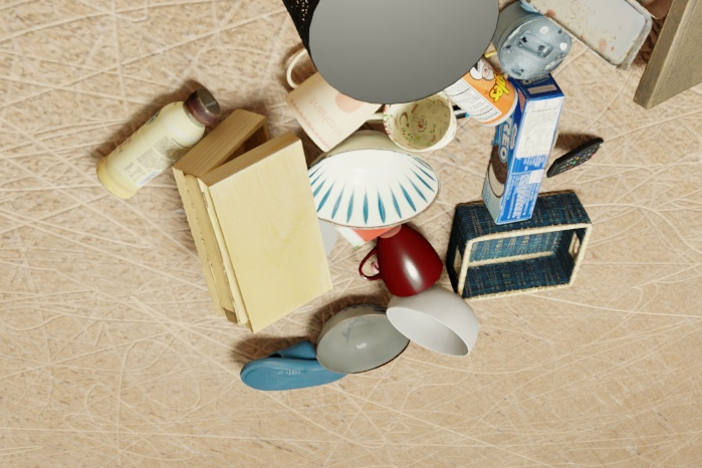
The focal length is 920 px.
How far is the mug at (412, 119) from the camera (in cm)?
110.9
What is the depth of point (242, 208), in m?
1.042
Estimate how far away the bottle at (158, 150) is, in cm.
106.6
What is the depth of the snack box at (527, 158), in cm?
121.1
